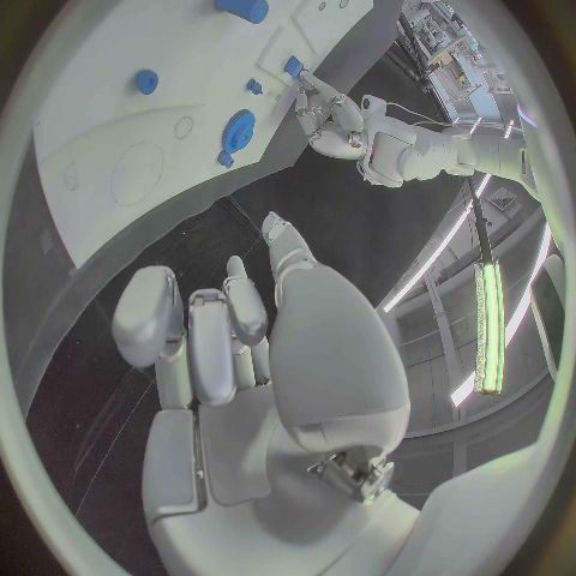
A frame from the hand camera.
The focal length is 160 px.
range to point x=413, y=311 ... 7.1 ft.
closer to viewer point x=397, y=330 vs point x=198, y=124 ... Point x=198, y=124.
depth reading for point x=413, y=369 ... 6.0 ft.
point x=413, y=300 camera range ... 6.9 ft.
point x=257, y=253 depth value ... 2.9 ft.
